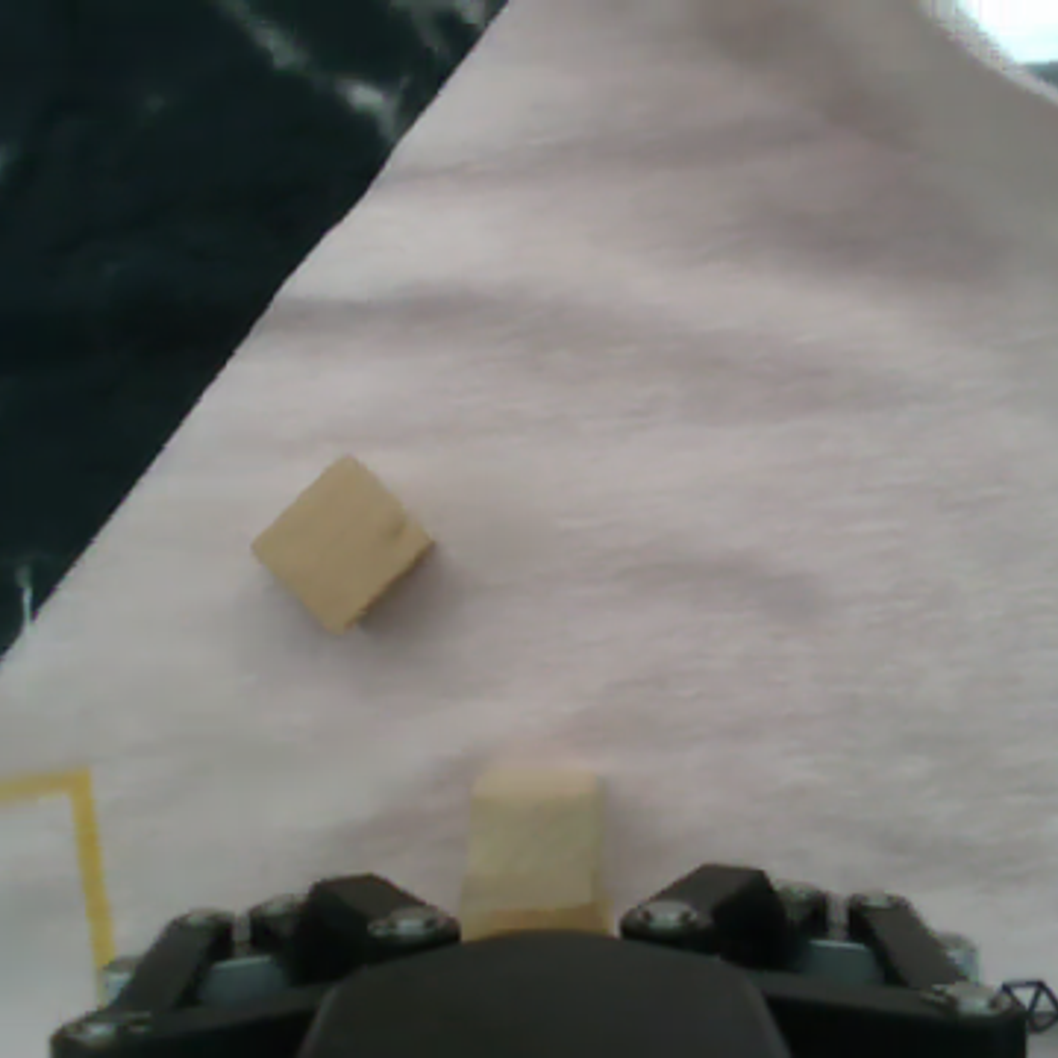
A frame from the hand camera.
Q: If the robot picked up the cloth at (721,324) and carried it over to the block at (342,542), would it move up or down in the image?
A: down
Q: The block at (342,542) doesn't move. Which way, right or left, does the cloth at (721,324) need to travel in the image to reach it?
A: left
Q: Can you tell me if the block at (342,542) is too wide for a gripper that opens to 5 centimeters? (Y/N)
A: N
